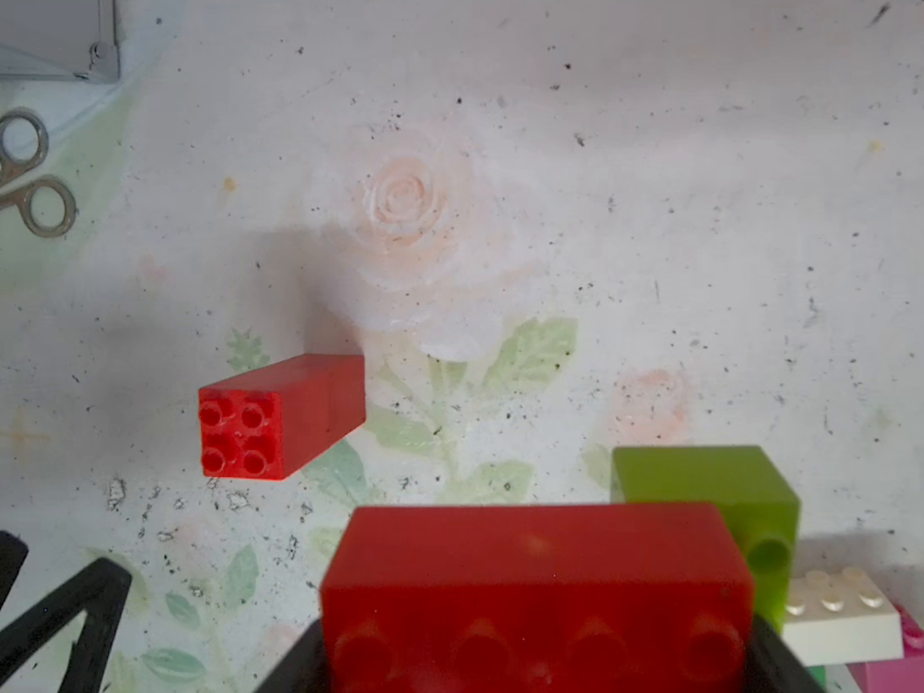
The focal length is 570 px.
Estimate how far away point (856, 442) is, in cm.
26.1
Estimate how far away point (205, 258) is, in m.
0.285
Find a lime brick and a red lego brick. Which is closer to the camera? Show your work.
Lime brick: at (725, 475), depth ≈ 11.3 cm
Red lego brick: at (529, 630), depth ≈ 8.3 cm
Depths: 8.3 < 11.3
Closer to the camera: red lego brick
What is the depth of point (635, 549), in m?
0.089
